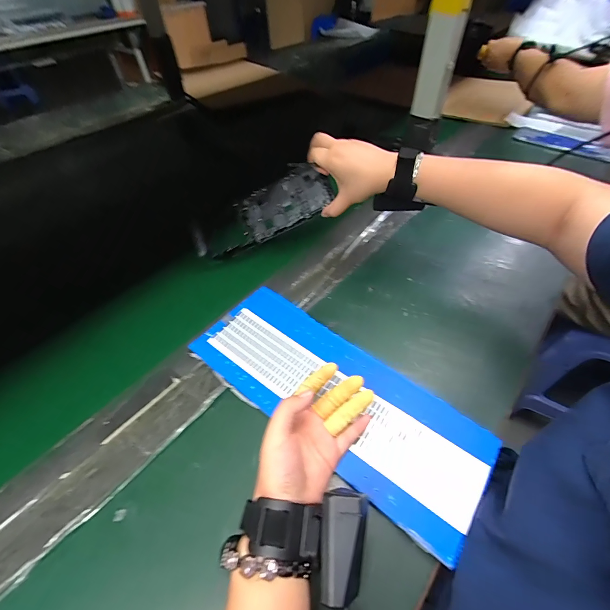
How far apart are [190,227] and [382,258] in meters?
0.579

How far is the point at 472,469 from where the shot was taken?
29.2 cm

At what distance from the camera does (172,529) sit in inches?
10.90

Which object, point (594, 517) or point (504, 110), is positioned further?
point (504, 110)

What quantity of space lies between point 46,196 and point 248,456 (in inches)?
31.87

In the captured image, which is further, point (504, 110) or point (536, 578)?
point (504, 110)

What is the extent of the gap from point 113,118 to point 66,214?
35.1 cm

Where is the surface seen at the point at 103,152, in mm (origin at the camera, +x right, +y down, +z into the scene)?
(-485, -366, 751)

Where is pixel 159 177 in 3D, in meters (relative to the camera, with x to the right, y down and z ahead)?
(-0.382, -0.334, 0.818)

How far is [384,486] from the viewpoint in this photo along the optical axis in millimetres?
287

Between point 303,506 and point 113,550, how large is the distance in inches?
6.70

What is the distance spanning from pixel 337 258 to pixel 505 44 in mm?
737

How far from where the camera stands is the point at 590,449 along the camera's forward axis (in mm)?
204

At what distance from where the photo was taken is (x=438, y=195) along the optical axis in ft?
1.265

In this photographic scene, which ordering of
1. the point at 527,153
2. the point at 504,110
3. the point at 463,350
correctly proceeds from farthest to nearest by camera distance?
the point at 504,110, the point at 527,153, the point at 463,350

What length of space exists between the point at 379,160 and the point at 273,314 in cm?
23.8

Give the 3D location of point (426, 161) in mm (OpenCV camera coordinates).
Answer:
(148, -174, 380)

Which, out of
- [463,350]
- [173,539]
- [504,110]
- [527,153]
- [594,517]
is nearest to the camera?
[594,517]

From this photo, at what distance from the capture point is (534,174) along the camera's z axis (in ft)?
1.122

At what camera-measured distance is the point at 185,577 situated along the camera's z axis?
25.6 cm

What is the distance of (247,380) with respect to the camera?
1.171ft

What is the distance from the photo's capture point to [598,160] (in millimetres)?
671
